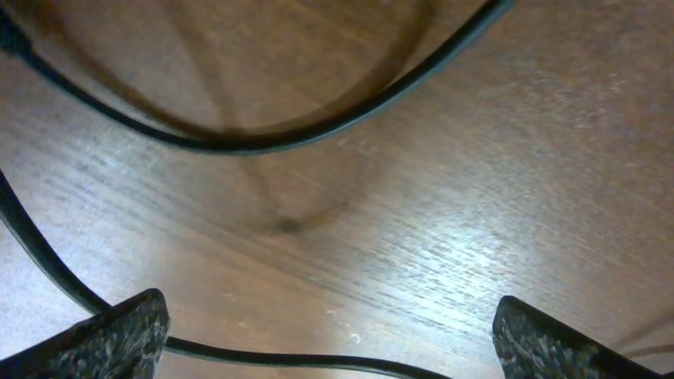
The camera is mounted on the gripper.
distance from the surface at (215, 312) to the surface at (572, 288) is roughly 199 mm
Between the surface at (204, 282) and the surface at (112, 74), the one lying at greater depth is the surface at (204, 282).
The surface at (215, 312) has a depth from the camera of 205 mm.
